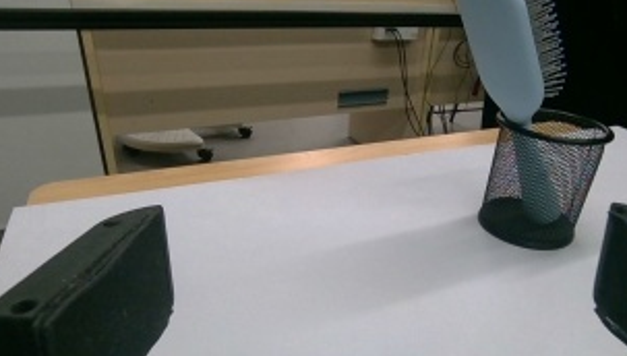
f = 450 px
[request] What depth would a depth sensor at the camera report for the point at (274,191)? A rough figure will do.
[reply] 0.45 metres
[request] please estimate depth for the point at (203,330)
A rough figure will do.
[reply] 0.27 metres
[request] Guess how far the cup is from the lens. A rough figure will do. Not visible? Then just say 'absent'.
[reply] 0.34 metres
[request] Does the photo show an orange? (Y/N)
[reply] N
